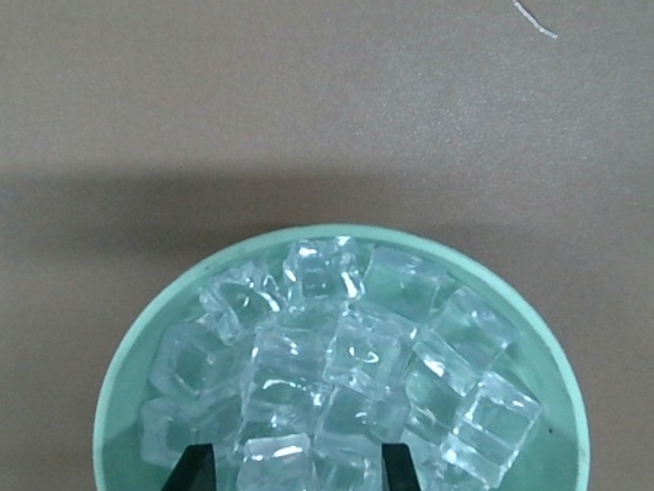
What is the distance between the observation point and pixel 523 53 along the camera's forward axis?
0.18 meters

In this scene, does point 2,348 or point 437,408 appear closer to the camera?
point 437,408

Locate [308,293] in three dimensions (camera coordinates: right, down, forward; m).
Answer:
(-0.005, 0.014, 0.157)

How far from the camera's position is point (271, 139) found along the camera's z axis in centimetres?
19.0

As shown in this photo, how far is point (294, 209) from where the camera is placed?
19.3cm

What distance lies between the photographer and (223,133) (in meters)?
0.19

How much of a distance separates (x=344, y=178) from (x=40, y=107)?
0.10 meters

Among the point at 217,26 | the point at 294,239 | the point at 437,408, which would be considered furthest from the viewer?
the point at 217,26

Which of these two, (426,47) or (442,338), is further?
(426,47)

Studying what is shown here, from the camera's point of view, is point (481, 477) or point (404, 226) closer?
point (481, 477)

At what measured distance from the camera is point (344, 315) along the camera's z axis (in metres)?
0.16

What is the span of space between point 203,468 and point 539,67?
6.23 inches

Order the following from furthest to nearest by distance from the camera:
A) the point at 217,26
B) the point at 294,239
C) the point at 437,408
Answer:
the point at 217,26 → the point at 437,408 → the point at 294,239

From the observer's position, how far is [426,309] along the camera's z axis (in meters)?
0.16

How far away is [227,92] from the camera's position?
18.8 cm

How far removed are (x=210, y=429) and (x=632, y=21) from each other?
18.3 cm

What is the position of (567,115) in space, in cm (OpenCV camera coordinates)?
(7.9, -4.2, 18.5)

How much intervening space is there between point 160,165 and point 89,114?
2.9 centimetres

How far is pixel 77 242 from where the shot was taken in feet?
0.65

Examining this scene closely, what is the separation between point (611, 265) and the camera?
191 mm

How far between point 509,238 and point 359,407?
77 mm

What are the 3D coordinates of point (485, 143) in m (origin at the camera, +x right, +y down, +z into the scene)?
(0.053, -0.034, 0.187)

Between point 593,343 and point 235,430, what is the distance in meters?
0.13
